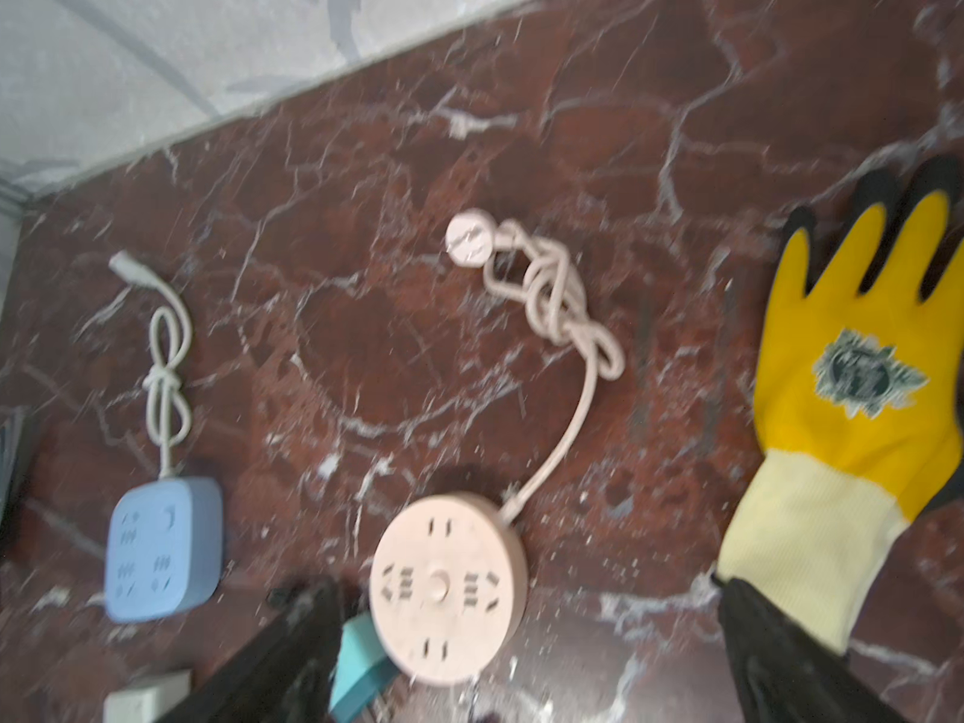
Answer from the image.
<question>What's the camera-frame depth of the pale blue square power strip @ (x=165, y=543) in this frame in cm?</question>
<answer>33.0 cm</answer>
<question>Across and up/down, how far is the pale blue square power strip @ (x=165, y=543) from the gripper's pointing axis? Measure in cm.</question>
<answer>29.6 cm left and 18.1 cm down</answer>
